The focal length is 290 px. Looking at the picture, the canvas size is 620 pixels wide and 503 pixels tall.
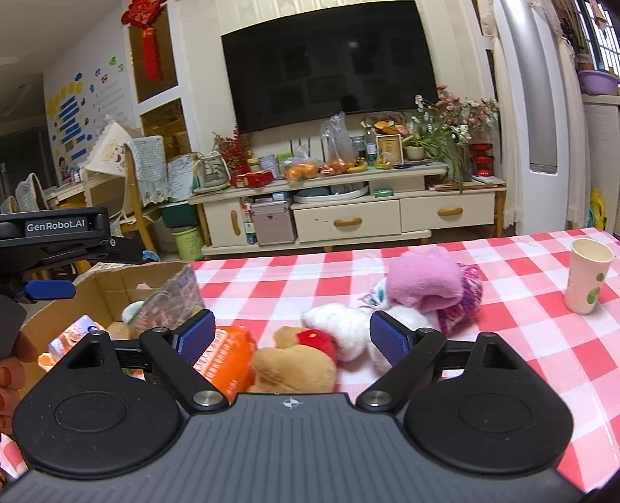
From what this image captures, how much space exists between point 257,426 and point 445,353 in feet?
0.21

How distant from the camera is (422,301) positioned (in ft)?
0.89

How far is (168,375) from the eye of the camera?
6.2 centimetres

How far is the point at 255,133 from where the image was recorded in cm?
165.1

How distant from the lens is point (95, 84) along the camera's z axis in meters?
1.71

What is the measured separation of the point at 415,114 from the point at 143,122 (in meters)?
1.85

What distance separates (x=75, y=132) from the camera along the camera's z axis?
1.93 m

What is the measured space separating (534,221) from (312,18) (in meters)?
1.62

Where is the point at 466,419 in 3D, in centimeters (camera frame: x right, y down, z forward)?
(3.4, 3.5, 4.1)

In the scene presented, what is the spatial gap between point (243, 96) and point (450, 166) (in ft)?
4.01

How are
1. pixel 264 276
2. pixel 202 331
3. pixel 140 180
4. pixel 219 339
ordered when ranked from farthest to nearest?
pixel 140 180 > pixel 264 276 > pixel 219 339 > pixel 202 331

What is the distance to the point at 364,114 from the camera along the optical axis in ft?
4.81

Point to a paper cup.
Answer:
(587, 281)

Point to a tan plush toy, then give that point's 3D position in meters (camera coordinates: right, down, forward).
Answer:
[295,368], at (0.000, 0.092, 0.196)

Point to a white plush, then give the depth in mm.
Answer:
[341, 329], 264 mm

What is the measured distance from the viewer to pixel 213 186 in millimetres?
1599

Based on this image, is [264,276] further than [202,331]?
Yes

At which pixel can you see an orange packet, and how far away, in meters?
(229, 356), 0.232 meters

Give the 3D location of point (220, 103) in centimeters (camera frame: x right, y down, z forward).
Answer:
(-47.0, -87.6, 161.8)

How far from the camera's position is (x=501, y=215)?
1.22 meters

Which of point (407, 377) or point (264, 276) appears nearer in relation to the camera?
point (407, 377)
